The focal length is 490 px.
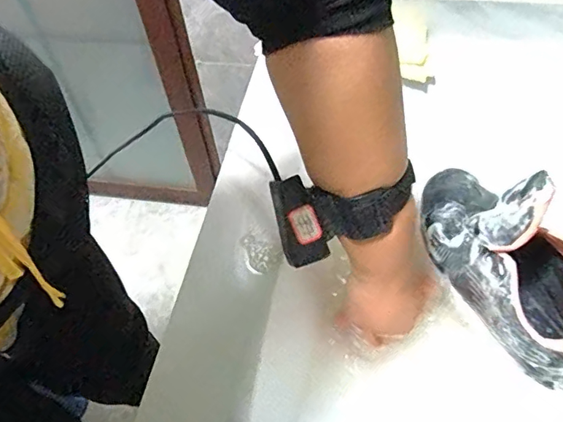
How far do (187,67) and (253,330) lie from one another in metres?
0.823

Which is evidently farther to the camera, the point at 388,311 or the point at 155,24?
the point at 155,24

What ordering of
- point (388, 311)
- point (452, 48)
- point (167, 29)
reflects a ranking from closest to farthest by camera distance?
point (388, 311) → point (452, 48) → point (167, 29)

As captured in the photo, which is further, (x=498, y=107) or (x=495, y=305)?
(x=498, y=107)

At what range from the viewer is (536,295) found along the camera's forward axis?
46.3 cm

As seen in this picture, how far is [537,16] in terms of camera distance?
54.4 centimetres

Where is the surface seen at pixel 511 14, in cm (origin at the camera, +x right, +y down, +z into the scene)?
(26.0, -22.3, 55.1)

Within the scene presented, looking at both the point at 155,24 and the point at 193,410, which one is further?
the point at 155,24

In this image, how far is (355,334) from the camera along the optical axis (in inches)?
17.57

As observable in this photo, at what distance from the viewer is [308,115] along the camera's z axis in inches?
13.22

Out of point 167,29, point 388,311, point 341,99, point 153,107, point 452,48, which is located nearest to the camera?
point 341,99

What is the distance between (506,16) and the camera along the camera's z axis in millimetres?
555

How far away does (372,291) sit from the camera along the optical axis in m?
0.407

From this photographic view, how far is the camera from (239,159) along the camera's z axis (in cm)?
48.0

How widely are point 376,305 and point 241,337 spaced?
119mm

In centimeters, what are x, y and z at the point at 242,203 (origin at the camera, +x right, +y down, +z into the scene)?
(-3.5, -0.7, 43.7)

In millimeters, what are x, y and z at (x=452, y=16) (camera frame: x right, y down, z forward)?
(198, -225, 565)

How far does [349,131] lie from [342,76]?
3.8 centimetres

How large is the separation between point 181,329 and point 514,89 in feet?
1.591

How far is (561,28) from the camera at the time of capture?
1.777ft

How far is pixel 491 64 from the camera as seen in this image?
588 mm

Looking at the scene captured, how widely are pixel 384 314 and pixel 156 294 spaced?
1.035 meters

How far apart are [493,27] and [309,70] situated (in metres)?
0.361
